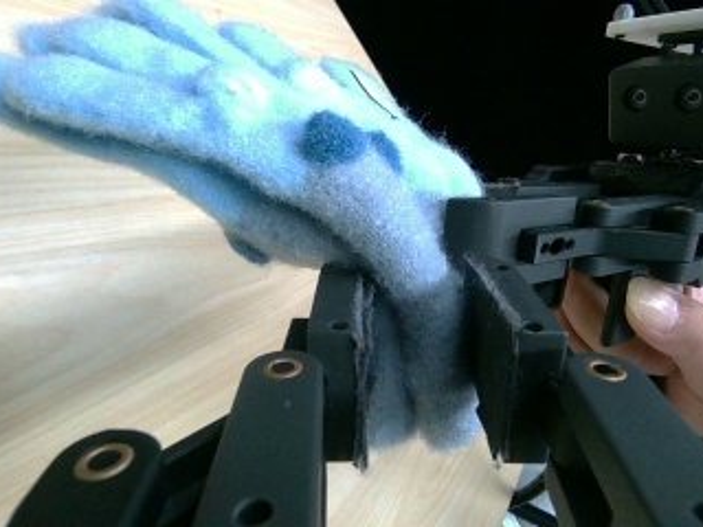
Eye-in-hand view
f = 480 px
[INFO] measured distance the blue fabric near (407, 363) to the point at (244, 143): 4.9 centimeters
[INFO] measured distance the point at (67, 247) to the point at (209, 350): 7.5 centimeters
[INFO] measured distance the point at (42, 328) to the point at (23, 253): 3.1 centimeters
[INFO] measured distance the point at (86, 104) to the point at (3, 492): 13.4 centimeters
[INFO] the blue fabric near (407, 363) range from camera: 9.0 centimeters
[INFO] the point at (209, 350) depth value: 23.0 centimeters
[INFO] depth at the point at (42, 328): 18.3 centimeters
[INFO] additional distance the point at (67, 247) beyond the point at (244, 143): 12.1 centimeters
